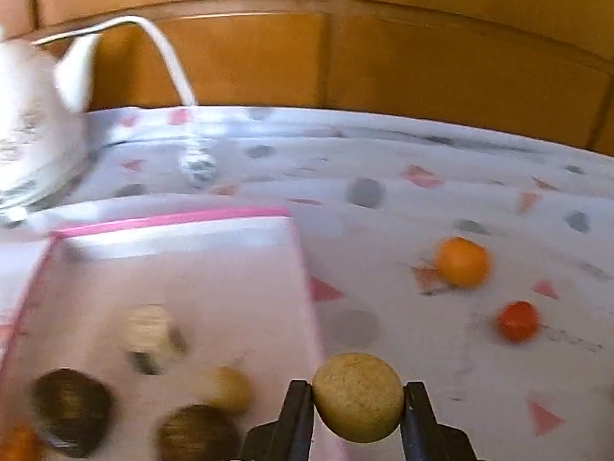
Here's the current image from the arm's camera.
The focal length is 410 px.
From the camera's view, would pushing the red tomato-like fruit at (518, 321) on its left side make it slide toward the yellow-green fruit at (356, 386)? No
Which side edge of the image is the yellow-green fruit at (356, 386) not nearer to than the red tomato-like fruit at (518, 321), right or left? Right
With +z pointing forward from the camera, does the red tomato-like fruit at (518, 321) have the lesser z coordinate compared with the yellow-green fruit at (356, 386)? No
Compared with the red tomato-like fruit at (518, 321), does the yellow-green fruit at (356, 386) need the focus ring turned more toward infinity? No
